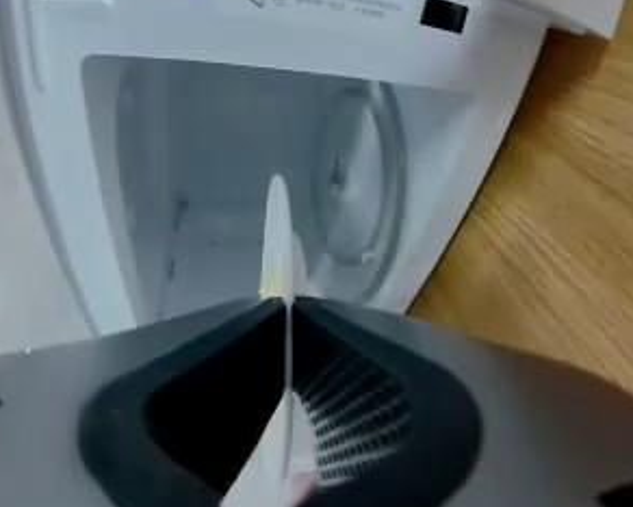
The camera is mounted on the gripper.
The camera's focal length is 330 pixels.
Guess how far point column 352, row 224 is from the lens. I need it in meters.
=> approximately 0.282 meters
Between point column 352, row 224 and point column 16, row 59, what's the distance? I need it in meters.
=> approximately 0.252 meters
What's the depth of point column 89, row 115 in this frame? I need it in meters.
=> approximately 0.101 meters
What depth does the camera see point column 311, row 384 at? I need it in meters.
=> approximately 0.110 meters
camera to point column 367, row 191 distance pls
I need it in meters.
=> approximately 0.252 meters
